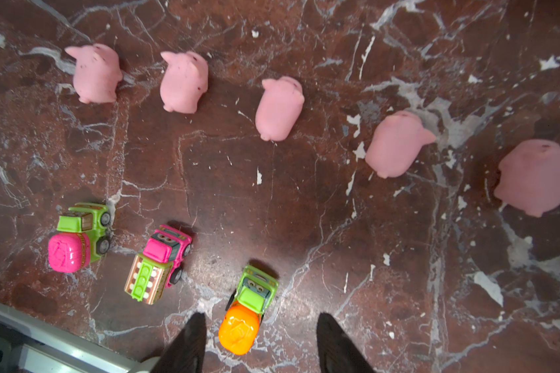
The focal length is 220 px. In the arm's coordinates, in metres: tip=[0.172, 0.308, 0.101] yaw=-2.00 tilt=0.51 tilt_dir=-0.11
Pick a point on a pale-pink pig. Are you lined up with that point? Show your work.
Pale-pink pig: pixel (98, 75)
Going straight down, the gripper lands at: (275, 262)
Error right in the picture ≈ -0.142 m
Error up in the picture ≈ 0.144 m
Picture right, in the arm's axes = (cos(yaw), sin(yaw)) = (cos(-2.00), sin(-2.00)) = (-0.416, -0.909)
Picture up, in the arm's axes = (-sin(yaw), cos(yaw)) = (0.909, -0.416)
Move = error right * picture right + error up * picture up = -0.142 * (-0.416, -0.909) + 0.144 * (0.909, -0.416) = (0.190, 0.069) m
New position = tip + move = (0.172, 0.308) + (0.190, 0.069) = (0.362, 0.377) m
Distance to move = sqrt(0.190^2 + 0.069^2) = 0.202 m
Lined up (within 0.02 m)? 0.202 >= 0.02, so no
